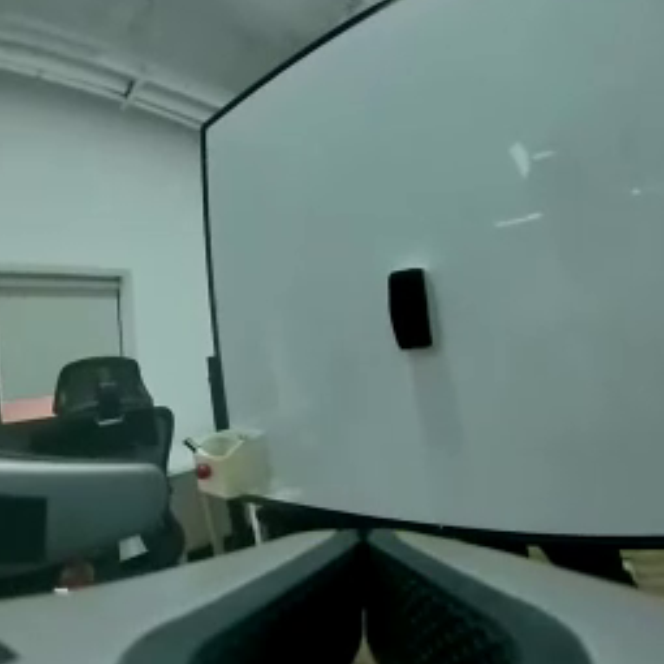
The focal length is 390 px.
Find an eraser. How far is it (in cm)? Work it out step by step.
Position in the image: (412, 311)
Endpoints: (404, 268), (414, 349)
Size in pixels = sqrt((414 - 404)^2 + (349 - 268)^2) = 82 px
Real size: about 11.1 cm
Distance from the camera = focal length * real size / size in pixels = 390 * 11.1 / 82 = 52.8 cm
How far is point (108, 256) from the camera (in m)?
2.138
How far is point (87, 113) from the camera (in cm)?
203.3
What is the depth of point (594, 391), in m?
0.420
